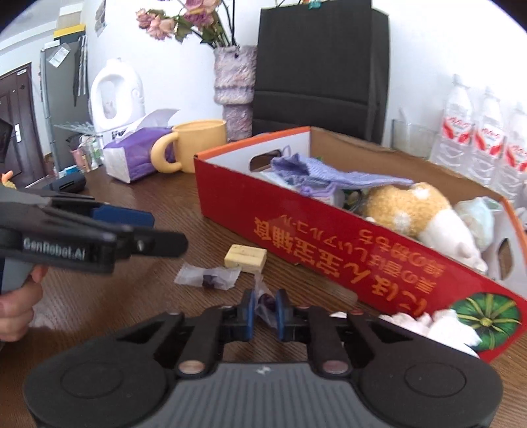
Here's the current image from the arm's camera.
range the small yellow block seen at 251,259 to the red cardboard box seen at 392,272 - 111 mm
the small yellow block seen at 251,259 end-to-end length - 33 mm
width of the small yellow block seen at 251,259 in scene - 23 mm
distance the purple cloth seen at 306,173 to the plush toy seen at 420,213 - 120 mm
